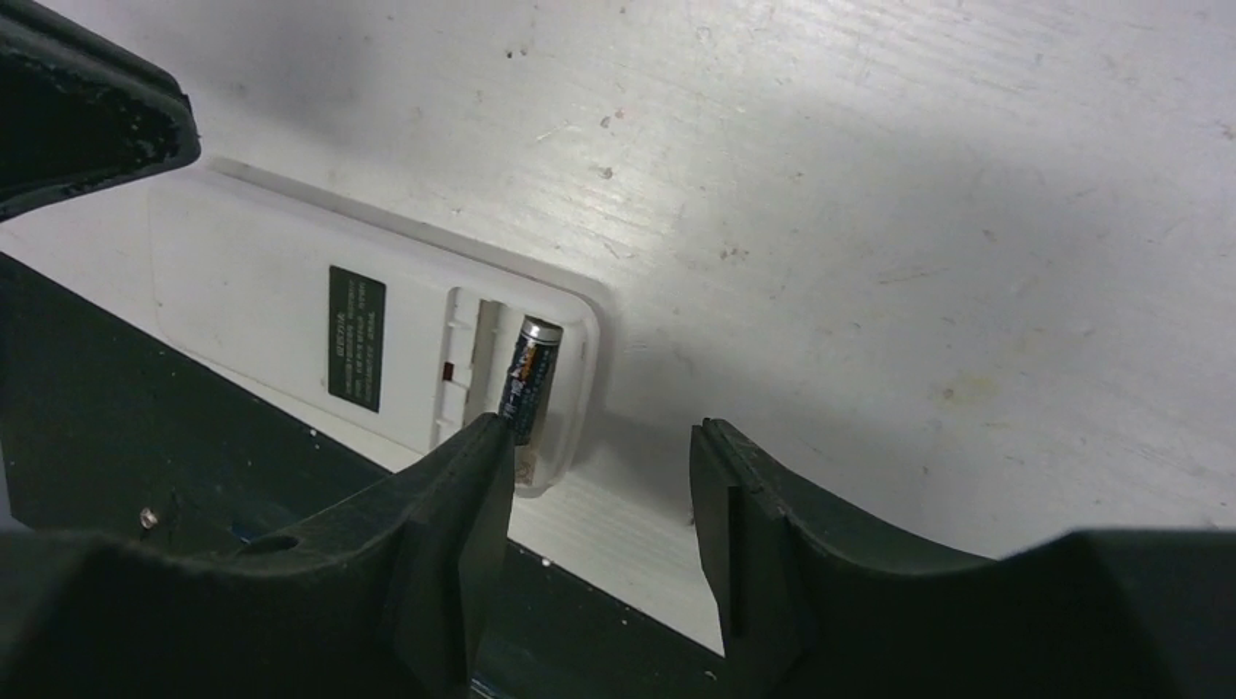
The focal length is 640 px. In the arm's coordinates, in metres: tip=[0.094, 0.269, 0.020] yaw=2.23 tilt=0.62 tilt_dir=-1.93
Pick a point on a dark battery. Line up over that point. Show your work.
Dark battery: pixel (529, 372)
Where the gripper would land: (621, 401)
Offset right in the picture ≈ -0.018 m
Offset up in the picture ≈ 0.010 m
Picture right, in the arm's axes = (cos(yaw), sin(yaw)) = (cos(2.23), sin(2.23)) = (-0.612, 0.790)
Picture up, in the arm's axes = (-sin(yaw), cos(yaw)) = (-0.790, -0.612)
Move = offset right · picture right + offset up · picture up = -0.018 · (-0.612, 0.790) + 0.010 · (-0.790, -0.612) = (0.003, -0.020) m
Goal = tip + move = (0.094, 0.269) + (0.003, -0.020) = (0.097, 0.249) m
Distance to move = √(0.003² + (-0.020)²) = 0.02022 m
Lined up before moving (within 0.02 m)? 0.02022 ≥ 0.02, so no
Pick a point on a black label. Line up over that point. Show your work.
Black label: pixel (357, 294)
Where the gripper would land: (621, 401)
Offset right in the picture ≈ -0.063 m
Offset up in the picture ≈ 0.026 m
Picture right, in the arm's axes = (cos(yaw), sin(yaw)) = (cos(2.23), sin(2.23)) = (-0.612, 0.790)
Picture up, in the arm's axes = (-sin(yaw), cos(yaw)) = (-0.790, -0.612)
Move = offset right · picture right + offset up · picture up = -0.063 · (-0.612, 0.790) + 0.026 · (-0.790, -0.612) = (0.018, -0.066) m
Goal = tip + move = (0.094, 0.269) + (0.018, -0.066) = (0.112, 0.203) m
Distance to move = √(0.018² + (-0.066)²) = 0.068 m
Lined up before moving (within 0.02 m)? 0.068 ≥ 0.02, so no
